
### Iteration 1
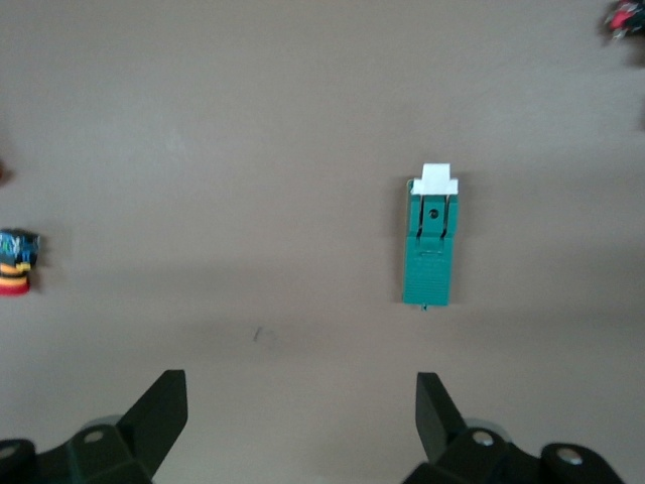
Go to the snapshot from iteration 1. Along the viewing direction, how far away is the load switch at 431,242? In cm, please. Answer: Roughly 36.3cm.

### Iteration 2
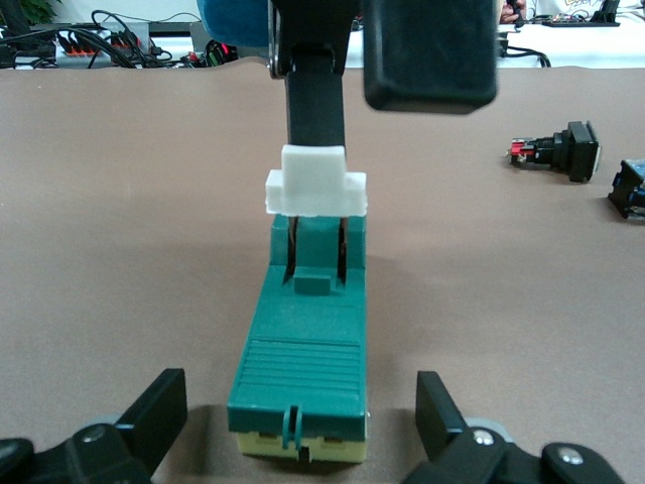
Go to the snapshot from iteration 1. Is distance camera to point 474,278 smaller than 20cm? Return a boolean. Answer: False

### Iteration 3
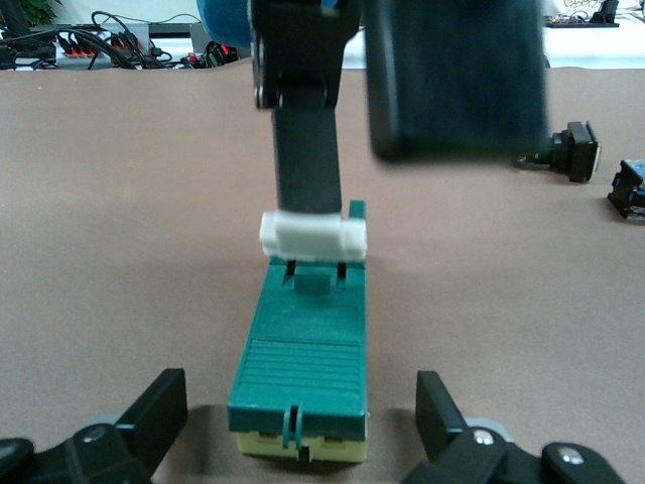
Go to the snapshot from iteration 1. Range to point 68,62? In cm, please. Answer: Roughly 42.4cm.
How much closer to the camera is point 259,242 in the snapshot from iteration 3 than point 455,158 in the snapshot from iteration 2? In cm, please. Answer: 10.1cm.
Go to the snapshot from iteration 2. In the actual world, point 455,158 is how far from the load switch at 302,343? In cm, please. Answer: Roughly 26.2cm.
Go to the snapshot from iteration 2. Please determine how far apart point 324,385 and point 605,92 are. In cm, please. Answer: Roughly 59.7cm.
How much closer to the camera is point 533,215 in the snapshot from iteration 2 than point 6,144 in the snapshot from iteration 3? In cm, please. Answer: 11.3cm.
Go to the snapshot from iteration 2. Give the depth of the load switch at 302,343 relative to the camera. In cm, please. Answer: Roughly 13.7cm.
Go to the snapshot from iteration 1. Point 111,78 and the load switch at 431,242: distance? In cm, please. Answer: Roughly 38.0cm.
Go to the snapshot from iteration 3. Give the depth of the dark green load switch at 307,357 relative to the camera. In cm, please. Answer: Roughly 13.2cm.
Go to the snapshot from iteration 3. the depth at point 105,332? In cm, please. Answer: Roughly 18.2cm.
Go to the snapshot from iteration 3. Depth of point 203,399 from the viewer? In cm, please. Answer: Roughly 15.3cm.
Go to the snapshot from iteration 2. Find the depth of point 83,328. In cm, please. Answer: Roughly 18.3cm.
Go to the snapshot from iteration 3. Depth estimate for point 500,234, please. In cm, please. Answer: Roughly 24.7cm.
